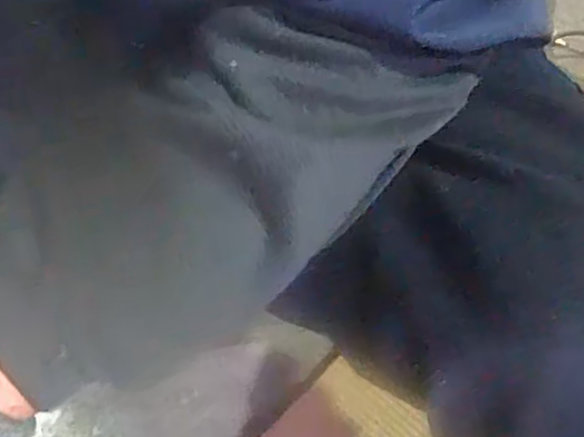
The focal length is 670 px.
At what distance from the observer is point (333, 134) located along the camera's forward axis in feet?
0.833

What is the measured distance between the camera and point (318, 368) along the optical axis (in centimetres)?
64.8

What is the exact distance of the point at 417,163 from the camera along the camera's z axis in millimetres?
280

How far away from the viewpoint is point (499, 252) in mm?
238

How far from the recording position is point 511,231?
23.9 cm

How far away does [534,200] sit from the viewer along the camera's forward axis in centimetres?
24.0

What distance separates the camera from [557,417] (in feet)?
0.690

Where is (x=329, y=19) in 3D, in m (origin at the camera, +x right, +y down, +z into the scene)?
(0.015, -0.076, 0.251)

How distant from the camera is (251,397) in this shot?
65.1 cm

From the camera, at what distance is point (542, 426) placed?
215 millimetres

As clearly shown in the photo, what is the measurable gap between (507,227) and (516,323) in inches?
1.45

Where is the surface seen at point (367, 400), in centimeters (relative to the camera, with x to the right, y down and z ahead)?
(7.3, 16.5, 61.9)

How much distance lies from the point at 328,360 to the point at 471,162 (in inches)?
16.09

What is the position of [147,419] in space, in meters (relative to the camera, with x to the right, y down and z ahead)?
(-0.121, 0.178, 0.648)

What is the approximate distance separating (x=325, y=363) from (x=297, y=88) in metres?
0.432

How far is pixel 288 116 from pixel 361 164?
3.4 centimetres
